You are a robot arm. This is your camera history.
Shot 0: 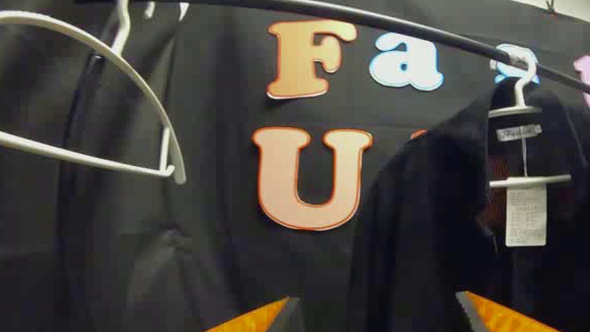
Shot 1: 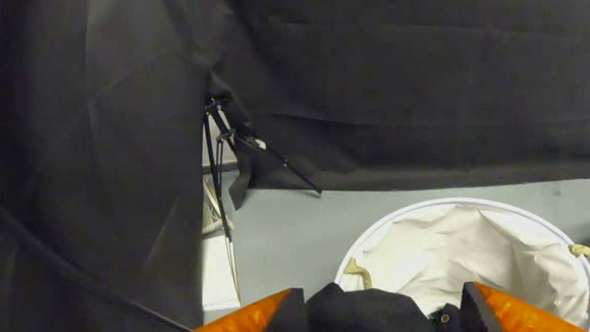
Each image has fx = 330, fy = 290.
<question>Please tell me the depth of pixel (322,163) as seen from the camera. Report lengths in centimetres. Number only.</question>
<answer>107.5</answer>
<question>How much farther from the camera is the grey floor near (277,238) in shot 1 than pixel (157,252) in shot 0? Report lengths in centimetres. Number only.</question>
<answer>18.6</answer>
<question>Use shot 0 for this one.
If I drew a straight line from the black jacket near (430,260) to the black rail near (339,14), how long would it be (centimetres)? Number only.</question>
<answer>31.4</answer>
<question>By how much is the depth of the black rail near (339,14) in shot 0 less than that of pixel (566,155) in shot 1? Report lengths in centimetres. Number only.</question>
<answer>52.8</answer>
